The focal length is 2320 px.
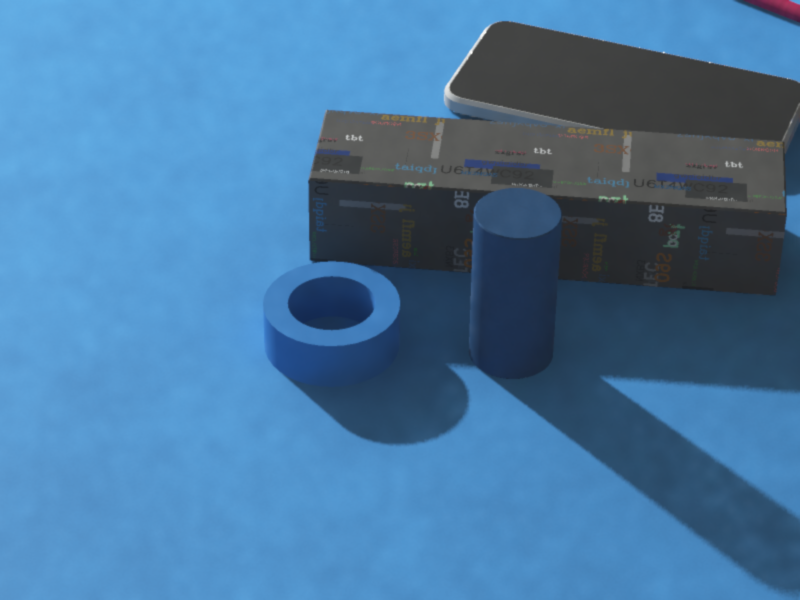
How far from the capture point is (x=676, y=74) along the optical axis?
0.99 meters

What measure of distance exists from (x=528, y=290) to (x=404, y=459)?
74 millimetres

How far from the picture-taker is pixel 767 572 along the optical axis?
2.505 ft

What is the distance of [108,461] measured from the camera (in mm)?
803

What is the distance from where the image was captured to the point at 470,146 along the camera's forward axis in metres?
0.89

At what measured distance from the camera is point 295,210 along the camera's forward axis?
922 mm

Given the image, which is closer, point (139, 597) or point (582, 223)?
point (139, 597)

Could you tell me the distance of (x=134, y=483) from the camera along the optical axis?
2.606 ft

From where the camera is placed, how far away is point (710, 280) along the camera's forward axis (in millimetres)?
879

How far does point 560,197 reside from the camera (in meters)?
0.86

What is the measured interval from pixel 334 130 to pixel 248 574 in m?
0.21

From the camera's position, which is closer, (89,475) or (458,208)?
(89,475)

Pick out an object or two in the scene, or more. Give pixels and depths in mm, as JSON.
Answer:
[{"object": "cylinder", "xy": [514, 282], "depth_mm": 813}]

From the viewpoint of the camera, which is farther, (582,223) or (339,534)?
(582,223)

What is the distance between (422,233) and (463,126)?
0.05m

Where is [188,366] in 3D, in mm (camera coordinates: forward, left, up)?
(844, 77, -24)

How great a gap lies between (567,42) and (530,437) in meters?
0.25

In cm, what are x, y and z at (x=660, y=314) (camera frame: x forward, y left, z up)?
(87.1, -9.8, -0.5)
